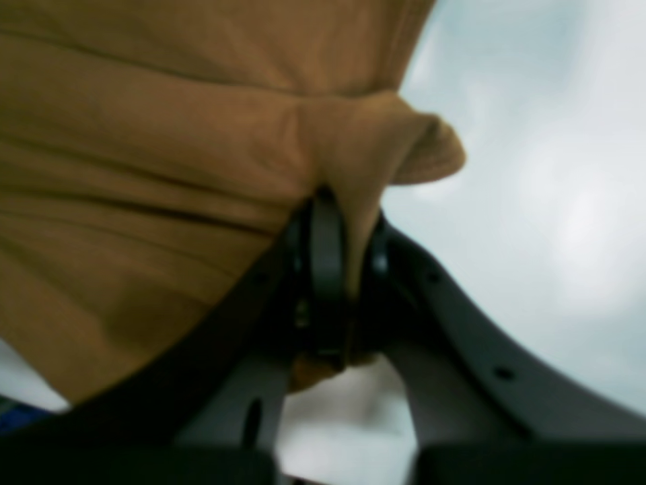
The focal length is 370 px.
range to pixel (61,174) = 0.144 m
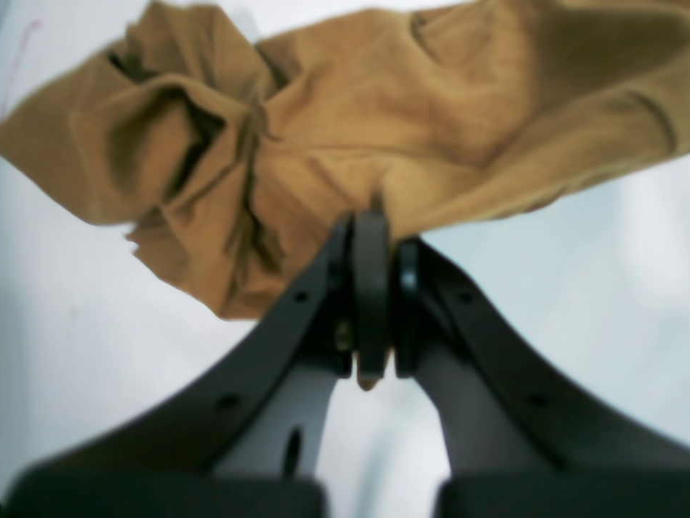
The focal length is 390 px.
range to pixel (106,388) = 0.321 m
